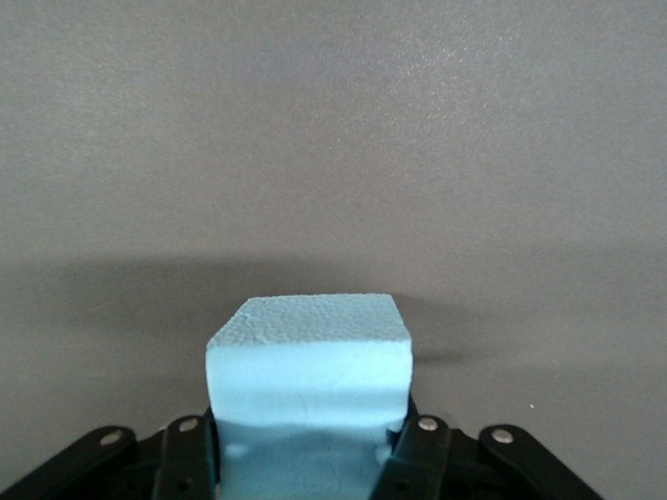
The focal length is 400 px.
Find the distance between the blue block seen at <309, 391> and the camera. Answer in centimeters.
11.1
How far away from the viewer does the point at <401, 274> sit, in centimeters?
17.6
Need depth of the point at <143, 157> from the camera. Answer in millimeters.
166
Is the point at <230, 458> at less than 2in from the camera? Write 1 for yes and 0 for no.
0
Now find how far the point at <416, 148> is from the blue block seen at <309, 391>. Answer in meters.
0.107
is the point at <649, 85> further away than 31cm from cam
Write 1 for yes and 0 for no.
0
